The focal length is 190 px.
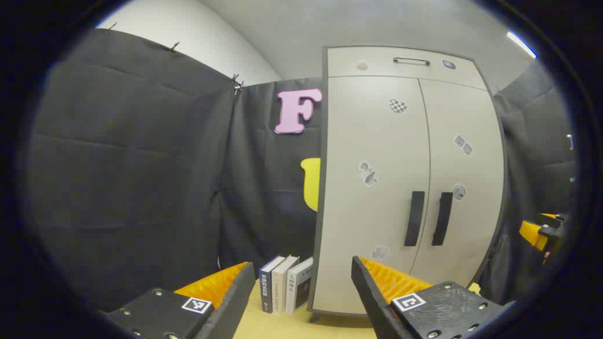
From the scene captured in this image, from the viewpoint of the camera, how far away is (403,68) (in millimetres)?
453

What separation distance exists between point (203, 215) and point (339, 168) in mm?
992

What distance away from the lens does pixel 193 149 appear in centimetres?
104.5

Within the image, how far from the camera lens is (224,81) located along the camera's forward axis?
1305 millimetres

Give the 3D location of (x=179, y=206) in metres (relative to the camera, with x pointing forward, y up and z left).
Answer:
(0.913, -0.253, 0.735)

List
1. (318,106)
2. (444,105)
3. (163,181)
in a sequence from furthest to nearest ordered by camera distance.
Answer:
(318,106) > (163,181) > (444,105)

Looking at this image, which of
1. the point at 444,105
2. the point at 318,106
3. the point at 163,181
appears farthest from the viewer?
the point at 318,106

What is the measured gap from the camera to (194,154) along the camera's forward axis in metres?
1.044

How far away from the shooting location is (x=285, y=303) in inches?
23.39

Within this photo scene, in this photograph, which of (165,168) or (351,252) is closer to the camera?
(351,252)

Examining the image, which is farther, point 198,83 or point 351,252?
point 198,83

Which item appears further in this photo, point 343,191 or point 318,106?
point 318,106

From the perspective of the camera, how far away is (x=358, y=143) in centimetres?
48.7

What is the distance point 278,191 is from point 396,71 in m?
0.973

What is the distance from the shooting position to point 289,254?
108.8 cm

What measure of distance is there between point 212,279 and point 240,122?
133.9 centimetres

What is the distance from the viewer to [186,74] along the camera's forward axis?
97.6 centimetres

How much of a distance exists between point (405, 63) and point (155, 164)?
1283mm

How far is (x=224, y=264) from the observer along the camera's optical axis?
1146 mm

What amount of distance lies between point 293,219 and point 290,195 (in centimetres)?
17.4

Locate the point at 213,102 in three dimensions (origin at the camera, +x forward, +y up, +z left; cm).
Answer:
(119.9, 57.4, 66.6)

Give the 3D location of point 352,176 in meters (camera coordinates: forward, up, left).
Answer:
(0.486, -0.020, -0.139)

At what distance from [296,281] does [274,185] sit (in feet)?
2.289
